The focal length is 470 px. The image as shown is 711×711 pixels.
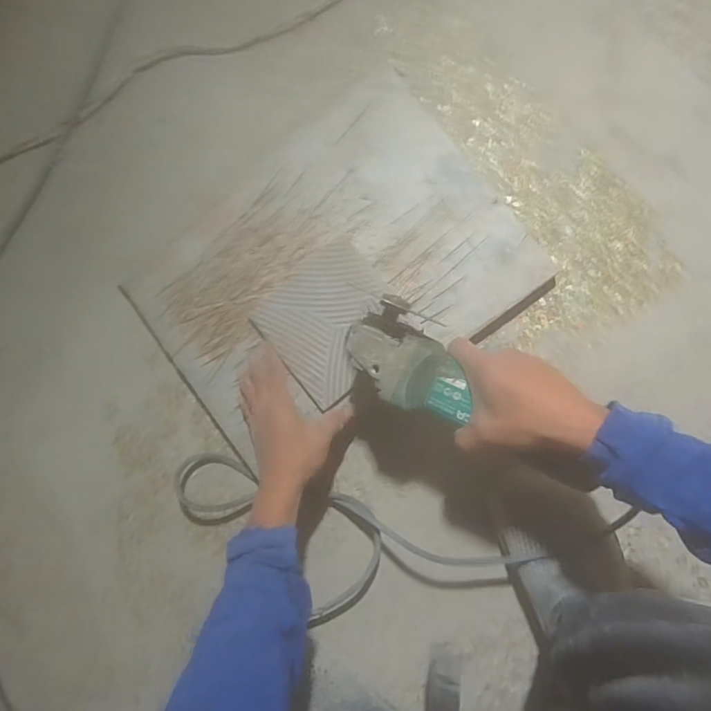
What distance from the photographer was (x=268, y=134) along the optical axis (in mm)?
581

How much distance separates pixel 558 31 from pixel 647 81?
4.62 inches

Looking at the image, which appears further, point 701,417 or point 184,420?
point 184,420

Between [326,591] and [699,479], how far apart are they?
16.12 inches

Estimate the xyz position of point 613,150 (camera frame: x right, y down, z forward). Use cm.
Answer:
(29.6, -23.6, 53.7)

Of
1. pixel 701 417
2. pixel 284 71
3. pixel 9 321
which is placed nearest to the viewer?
pixel 701 417

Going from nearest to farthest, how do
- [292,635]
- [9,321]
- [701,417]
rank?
[292,635]
[701,417]
[9,321]

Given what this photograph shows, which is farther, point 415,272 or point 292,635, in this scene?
point 415,272

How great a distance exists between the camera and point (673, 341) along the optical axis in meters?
0.522

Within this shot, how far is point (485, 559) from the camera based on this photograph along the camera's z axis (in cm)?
53.4

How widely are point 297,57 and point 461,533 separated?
2.025 ft

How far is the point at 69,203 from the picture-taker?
0.632 metres

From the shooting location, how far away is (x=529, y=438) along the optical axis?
1.227 ft

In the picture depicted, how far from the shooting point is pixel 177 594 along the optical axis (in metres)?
0.588

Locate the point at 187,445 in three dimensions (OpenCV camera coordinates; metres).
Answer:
(-0.216, 0.115, 0.601)

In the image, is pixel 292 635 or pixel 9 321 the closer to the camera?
pixel 292 635

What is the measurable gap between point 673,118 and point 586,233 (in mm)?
157

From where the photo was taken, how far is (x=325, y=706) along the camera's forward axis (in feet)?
1.635

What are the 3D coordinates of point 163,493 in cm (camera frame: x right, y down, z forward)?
(-24.9, 17.9, 60.5)

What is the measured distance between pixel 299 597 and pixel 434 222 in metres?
0.414

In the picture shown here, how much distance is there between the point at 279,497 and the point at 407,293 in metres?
0.263

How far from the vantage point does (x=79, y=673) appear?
586 millimetres

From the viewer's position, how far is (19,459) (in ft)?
2.112
